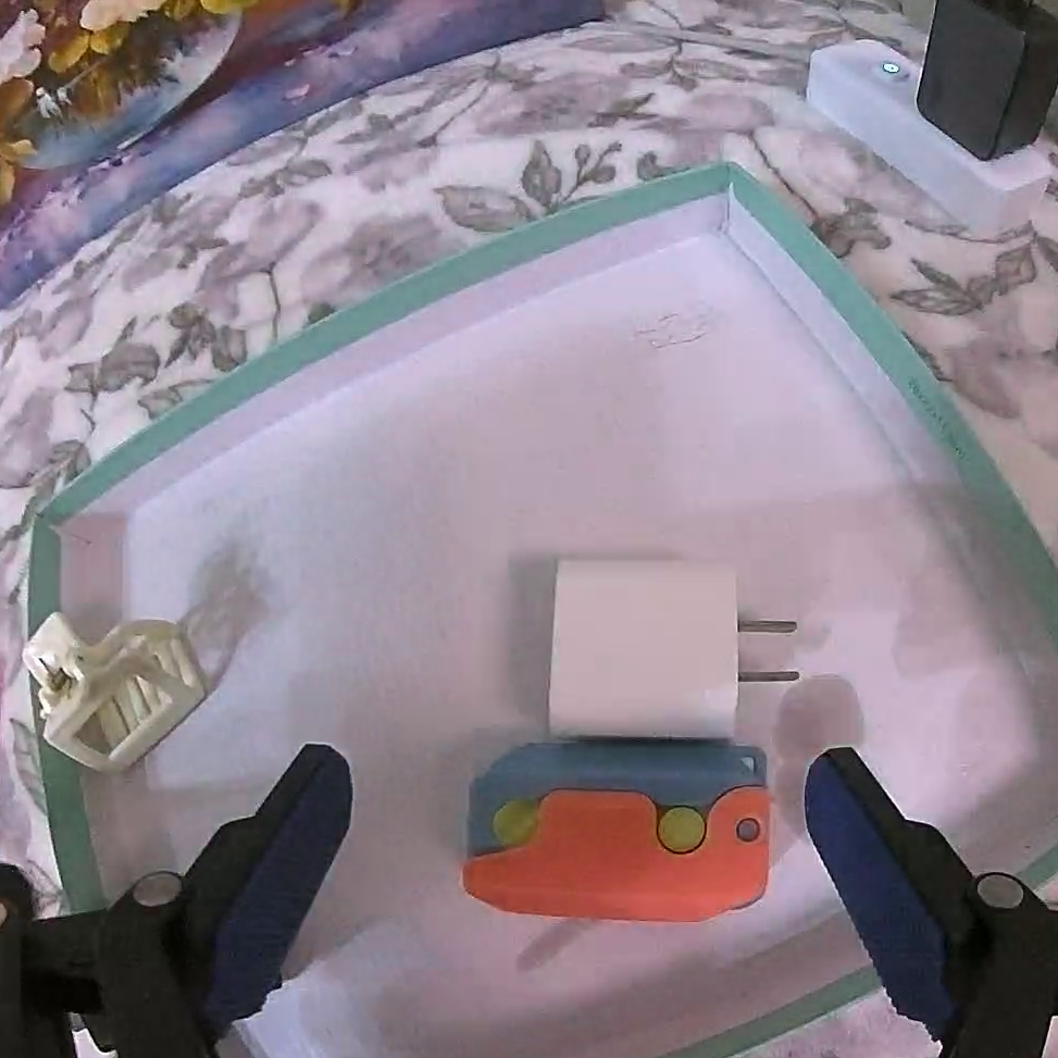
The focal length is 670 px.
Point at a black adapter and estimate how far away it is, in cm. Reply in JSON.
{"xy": [985, 75], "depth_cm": 15.5}
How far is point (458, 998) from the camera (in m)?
0.151
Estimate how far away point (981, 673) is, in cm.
15.7
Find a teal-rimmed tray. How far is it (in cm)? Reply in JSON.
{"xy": [942, 423], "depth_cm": 16.2}
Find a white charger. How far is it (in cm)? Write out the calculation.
Position in the image: (637, 651)
Edges: (672, 737), (675, 561)
Apparent size = √((675 − 672)² + (737 − 561)²) = 176 px
Real size ≈ 4.0 cm
Distance = focal length × real size / apparent size = 670 × 4.0 / 176 = 15.2 cm
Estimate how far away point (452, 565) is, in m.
0.193
